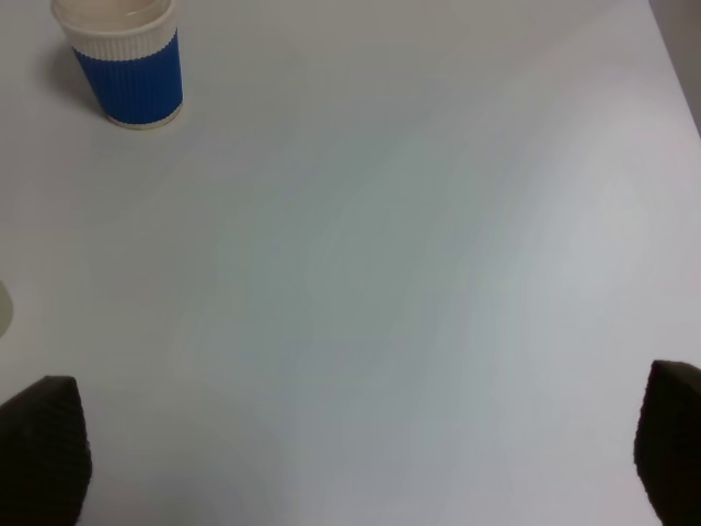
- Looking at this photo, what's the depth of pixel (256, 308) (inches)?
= 15.8
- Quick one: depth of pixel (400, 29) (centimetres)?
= 58.7
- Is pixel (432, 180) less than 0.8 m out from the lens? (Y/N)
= Y.
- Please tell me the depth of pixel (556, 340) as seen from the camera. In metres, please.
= 0.401
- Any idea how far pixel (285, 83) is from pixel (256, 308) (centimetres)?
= 21.6
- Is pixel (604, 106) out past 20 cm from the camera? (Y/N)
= Y.
